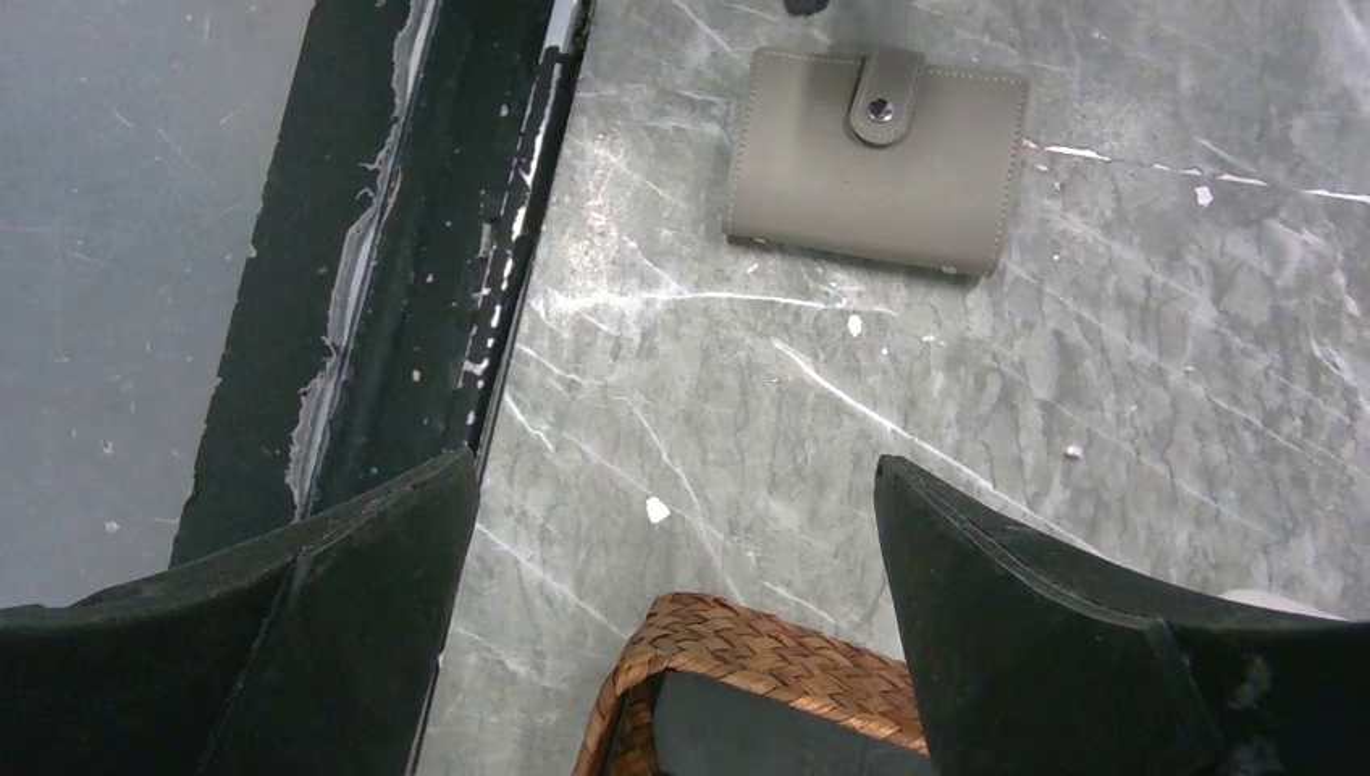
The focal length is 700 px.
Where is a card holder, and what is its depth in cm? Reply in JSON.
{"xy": [873, 177], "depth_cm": 26.0}
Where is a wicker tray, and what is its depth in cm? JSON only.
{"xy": [716, 639], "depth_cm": 21.9}
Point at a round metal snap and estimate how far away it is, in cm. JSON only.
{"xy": [882, 112], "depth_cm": 25.7}
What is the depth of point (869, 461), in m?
0.27
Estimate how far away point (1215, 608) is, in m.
0.07
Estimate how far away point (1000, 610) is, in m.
0.09
